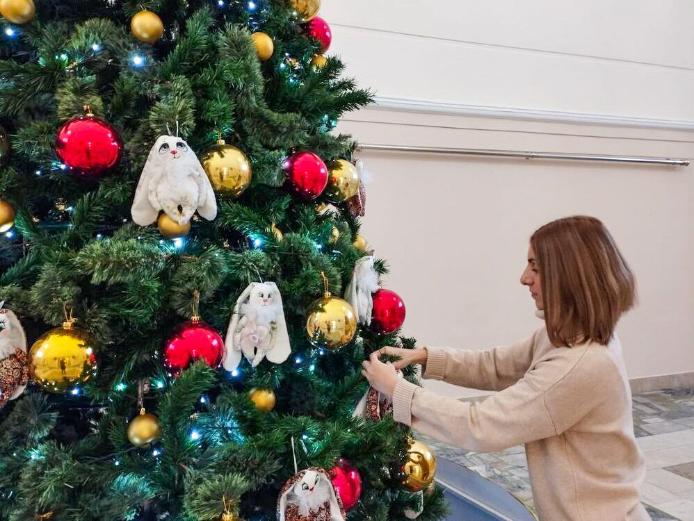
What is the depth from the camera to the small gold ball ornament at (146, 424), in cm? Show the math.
Edges: (155, 416), (132, 444)
Real size across the line of sight ≈ 5.0 cm
Size in the image = √((155 - 132)² + (444 - 416)²) = 36 px
Focal length ≈ 550 px
Depth = focal length × real size / size in the image = 550 × 5.0 / 36 = 76.4 cm
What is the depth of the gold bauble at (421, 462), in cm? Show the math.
Edges: (422, 442), (411, 490)
Real size across the line of sight ≈ 8.5 cm
Size in the image = √((422 - 411)² + (490 - 442)²) = 49 px
Depth = focal length × real size / size in the image = 550 × 8.5 / 49 = 95.4 cm
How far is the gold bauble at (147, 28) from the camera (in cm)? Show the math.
Edges: (130, 26), (163, 26)
Real size across the line of sight ≈ 4.9 cm
Size in the image = 163 - 130 = 33 px
Depth = focal length × real size / size in the image = 550 × 4.9 / 33 = 81.7 cm
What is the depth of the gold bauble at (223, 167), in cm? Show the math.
Edges: (207, 151), (245, 189)
Real size across the line of sight ≈ 7.7 cm
Size in the image = √((245 - 207)² + (189 - 151)²) = 54 px
Depth = focal length × real size / size in the image = 550 × 7.7 / 54 = 78.4 cm
